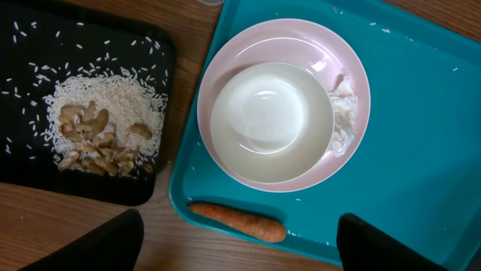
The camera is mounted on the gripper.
gripper translation to the carrot at <259, 226>	Right 2.3 centimeters, down 15.5 centimeters, forward 14.4 centimeters
fingers to the white bowl at <273, 116> forward along the tool axis	18.8 centimeters
lateral correction for the round plate at <294, 41>	Right
fingertips → the black tray at <40, 49>	29.4 centimeters
the white bowl at <273, 116> left/right of gripper	Right
